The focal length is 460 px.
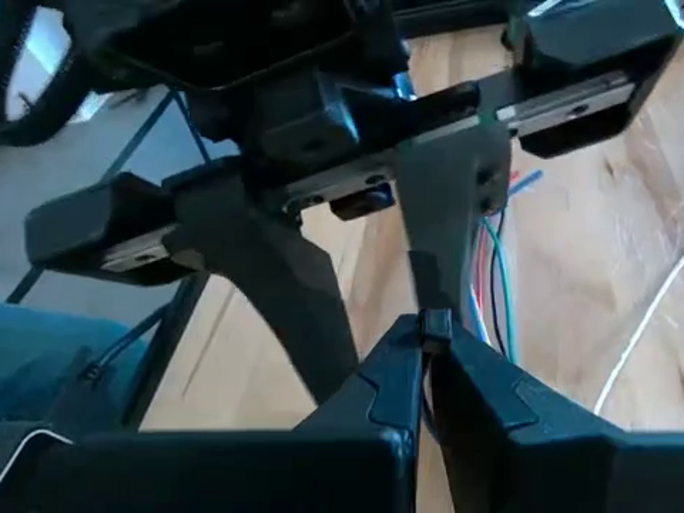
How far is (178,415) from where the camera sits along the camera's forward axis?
23.7 centimetres

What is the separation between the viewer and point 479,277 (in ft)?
0.78

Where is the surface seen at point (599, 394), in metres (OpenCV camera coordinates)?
(0.106, 0.057, 0.180)

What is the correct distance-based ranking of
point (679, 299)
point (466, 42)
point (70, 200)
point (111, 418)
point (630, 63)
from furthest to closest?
1. point (466, 42)
2. point (111, 418)
3. point (679, 299)
4. point (70, 200)
5. point (630, 63)

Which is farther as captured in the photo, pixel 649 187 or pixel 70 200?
pixel 649 187

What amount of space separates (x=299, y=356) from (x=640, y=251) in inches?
7.29

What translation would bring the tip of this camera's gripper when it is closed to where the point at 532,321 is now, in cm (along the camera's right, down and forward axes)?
(7.0, 1.2, 10.4)

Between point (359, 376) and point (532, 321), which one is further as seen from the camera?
point (532, 321)

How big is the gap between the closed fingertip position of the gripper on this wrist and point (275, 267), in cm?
4.9

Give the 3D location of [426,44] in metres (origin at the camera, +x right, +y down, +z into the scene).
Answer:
(0.082, -0.203, 0.436)

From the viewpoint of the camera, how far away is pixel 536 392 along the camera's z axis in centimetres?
6.5

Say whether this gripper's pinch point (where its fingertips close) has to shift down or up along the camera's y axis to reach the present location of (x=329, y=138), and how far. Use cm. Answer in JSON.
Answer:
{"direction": "up", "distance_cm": 5.1}

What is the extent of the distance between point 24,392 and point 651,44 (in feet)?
1.59

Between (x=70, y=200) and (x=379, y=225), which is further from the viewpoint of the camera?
(x=379, y=225)

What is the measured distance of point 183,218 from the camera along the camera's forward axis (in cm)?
13.8

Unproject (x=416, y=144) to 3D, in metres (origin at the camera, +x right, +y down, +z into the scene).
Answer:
(0.022, -0.032, 0.131)

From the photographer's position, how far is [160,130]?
1.95 m

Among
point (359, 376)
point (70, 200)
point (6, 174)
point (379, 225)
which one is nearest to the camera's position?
point (359, 376)

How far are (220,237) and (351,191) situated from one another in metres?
0.04

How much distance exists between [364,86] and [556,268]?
15.3cm

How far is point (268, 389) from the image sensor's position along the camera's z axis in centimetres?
23.1

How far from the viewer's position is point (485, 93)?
12.7 centimetres

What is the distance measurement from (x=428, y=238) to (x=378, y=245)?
0.508 ft

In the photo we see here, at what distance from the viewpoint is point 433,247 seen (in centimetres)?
12.0

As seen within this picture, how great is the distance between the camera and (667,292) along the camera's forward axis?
0.20 m

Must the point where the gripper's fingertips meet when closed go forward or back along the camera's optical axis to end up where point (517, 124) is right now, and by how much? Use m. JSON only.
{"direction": "forward", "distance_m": 0.020}

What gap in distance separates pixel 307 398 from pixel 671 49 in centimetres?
19.1
